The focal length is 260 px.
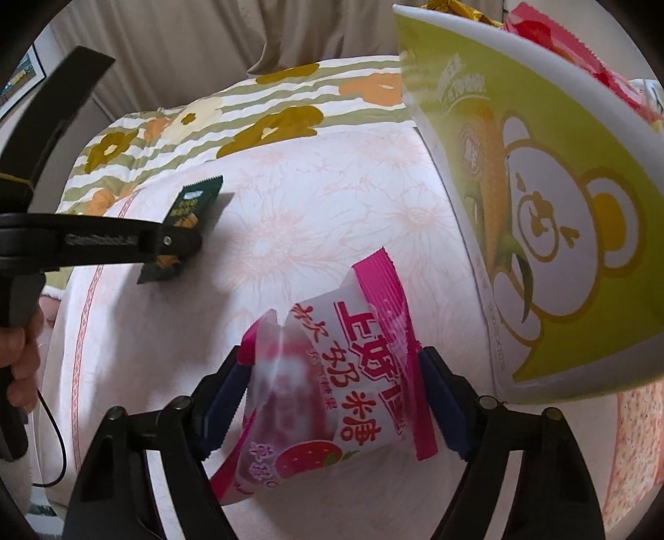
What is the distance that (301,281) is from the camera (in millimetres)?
141

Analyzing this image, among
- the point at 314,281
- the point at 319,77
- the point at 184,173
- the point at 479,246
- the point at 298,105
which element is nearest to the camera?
the point at 479,246

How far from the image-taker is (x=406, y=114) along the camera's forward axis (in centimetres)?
52.6

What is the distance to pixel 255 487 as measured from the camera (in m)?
0.069

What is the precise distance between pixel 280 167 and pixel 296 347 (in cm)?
16.0

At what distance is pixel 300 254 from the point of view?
0.149 metres

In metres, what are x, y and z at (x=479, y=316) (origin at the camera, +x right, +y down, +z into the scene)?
(0.075, 0.017, 0.114)

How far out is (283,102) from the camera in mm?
641

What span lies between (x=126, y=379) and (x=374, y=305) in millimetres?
177

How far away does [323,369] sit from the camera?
8.6 centimetres

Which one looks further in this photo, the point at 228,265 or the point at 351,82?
the point at 351,82

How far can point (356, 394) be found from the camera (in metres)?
0.083

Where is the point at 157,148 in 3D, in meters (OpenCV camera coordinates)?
(-0.653, -0.504, 0.684)

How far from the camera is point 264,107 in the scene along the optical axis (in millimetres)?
647

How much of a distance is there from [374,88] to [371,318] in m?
0.800

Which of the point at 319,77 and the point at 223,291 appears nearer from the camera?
the point at 223,291

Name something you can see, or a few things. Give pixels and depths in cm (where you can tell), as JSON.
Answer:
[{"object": "box", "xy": [560, 207]}, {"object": "pink strawberry candy bag", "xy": [332, 394], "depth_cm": 8.2}, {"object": "biscuit packet", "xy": [189, 216], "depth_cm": 15.8}]

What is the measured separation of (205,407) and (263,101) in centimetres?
90.9
